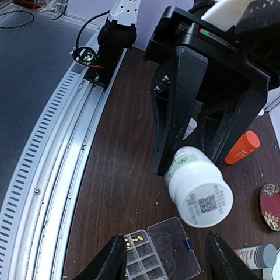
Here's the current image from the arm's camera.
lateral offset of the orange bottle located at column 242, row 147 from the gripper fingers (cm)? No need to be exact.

Right: 20 centimetres

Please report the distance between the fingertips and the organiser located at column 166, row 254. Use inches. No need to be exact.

12 inches

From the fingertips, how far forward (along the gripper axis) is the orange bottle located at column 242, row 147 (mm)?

370 millimetres

